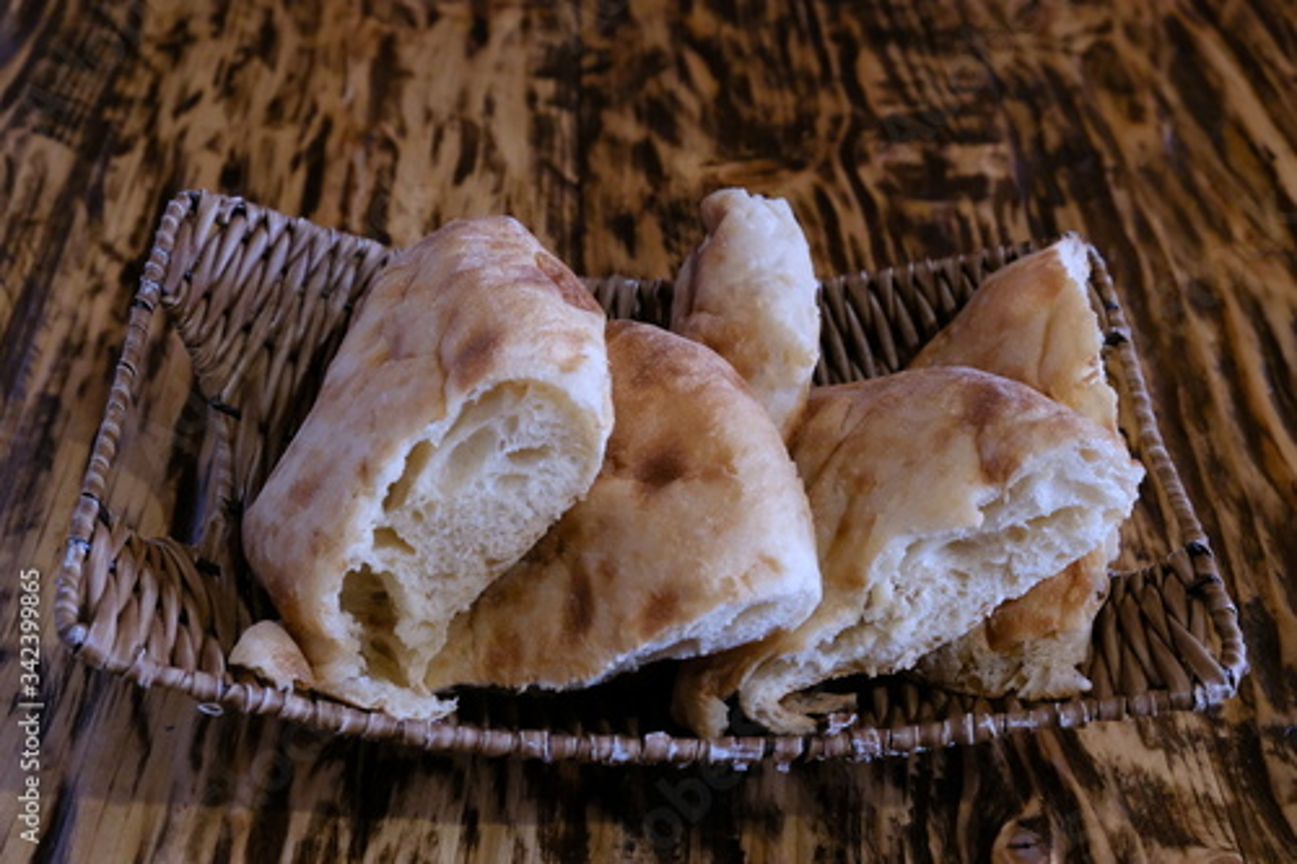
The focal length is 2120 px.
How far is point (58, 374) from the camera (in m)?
0.71
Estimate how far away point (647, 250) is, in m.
0.80
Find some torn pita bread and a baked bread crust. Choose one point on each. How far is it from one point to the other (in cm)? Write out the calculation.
Torn pita bread: pixel (919, 530), depth ≈ 53.9 cm
Baked bread crust: pixel (431, 457), depth ≈ 52.9 cm
Gap in the image plane ≈ 12.5 cm
Depth gap = 53.9 − 52.9 = 1.0 cm
Total distance = √(gap in the image plane² + depth gap²) = √(12.5² + 1.0²) = 12.5 cm
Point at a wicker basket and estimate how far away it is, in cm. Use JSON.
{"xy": [273, 369], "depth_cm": 63.7}
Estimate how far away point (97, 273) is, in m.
0.75
